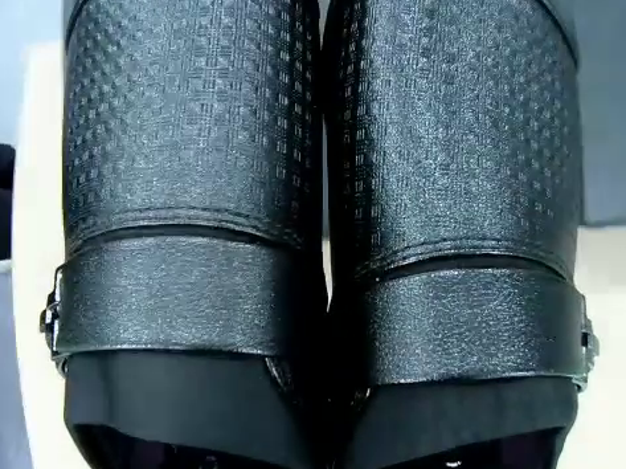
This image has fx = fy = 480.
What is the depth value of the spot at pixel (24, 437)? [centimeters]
About 121 cm

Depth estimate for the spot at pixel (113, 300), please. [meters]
About 0.10 m

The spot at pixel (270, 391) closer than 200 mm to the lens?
Yep

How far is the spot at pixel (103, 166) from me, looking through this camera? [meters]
About 0.11 m

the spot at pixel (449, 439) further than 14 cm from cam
Nope

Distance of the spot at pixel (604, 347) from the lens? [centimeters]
About 37 cm

